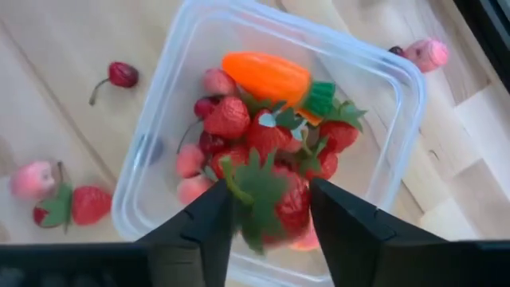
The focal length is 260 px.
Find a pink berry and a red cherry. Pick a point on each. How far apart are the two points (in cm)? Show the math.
Pink berry: pixel (190, 156), depth ≈ 20.2 cm
Red cherry: pixel (213, 143), depth ≈ 19.4 cm
Offset across the image ≈ 2.2 cm
Depth offset = 20.2 - 19.4 = 0.8 cm
Straight-line distance = sqrt(offset across the image^2 + depth offset^2) = sqrt(2.2^2 + 0.8^2) = 2.3 cm
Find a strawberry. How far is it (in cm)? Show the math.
Position in the image: (227, 123)
Edges: (216, 135), (244, 103)
Span in the image = sqrt((244 - 216)^2 + (135 - 103)^2) = 43 px
Actual span ≈ 3.0 cm
Depth = focal length * actual span / span in the image = 260 * 3.0 / 43 = 18.1 cm
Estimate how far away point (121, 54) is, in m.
0.225
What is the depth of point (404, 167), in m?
0.237
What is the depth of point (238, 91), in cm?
20.1
